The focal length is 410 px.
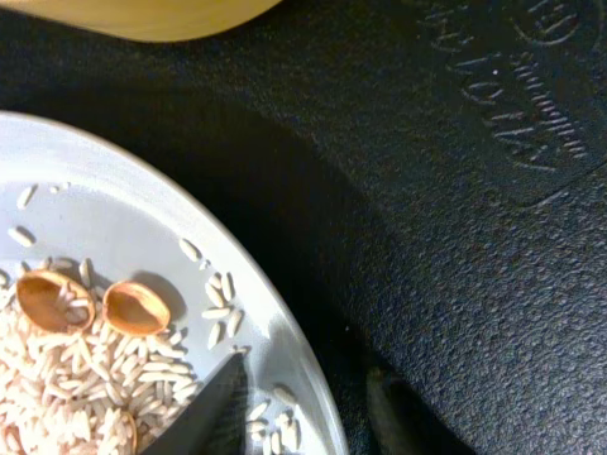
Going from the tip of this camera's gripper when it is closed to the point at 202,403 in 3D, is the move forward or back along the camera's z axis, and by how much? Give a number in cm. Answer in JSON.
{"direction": "back", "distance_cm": 2.6}

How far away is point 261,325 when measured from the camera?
98 millimetres

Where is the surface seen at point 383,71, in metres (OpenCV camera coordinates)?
(0.020, -0.038, 0.099)

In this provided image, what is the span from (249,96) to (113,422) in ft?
0.284

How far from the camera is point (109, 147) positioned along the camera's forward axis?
0.093 m

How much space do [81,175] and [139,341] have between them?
0.148 ft

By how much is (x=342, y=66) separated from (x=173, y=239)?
0.196ft

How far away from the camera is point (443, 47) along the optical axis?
9.7 centimetres

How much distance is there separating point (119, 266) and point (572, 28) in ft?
0.403

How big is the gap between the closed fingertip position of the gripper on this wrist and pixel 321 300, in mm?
18

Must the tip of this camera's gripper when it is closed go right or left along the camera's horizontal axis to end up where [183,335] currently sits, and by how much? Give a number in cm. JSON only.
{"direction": "left", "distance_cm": 3.1}

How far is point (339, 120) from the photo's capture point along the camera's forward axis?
0.333 ft

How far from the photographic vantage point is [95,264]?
10.8 centimetres

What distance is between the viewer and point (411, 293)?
0.098 meters

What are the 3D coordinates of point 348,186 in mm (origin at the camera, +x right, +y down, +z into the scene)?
(11, -10, 101)

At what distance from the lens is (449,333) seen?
0.096 meters

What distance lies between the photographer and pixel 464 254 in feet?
0.314

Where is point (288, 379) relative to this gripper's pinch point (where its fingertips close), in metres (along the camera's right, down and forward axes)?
(-0.004, 0.002, 0.001)

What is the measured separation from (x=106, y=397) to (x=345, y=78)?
98 mm

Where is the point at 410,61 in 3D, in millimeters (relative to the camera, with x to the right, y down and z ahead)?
(26, -40, 98)

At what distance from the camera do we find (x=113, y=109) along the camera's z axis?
4.46 inches

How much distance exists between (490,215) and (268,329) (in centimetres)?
5.8
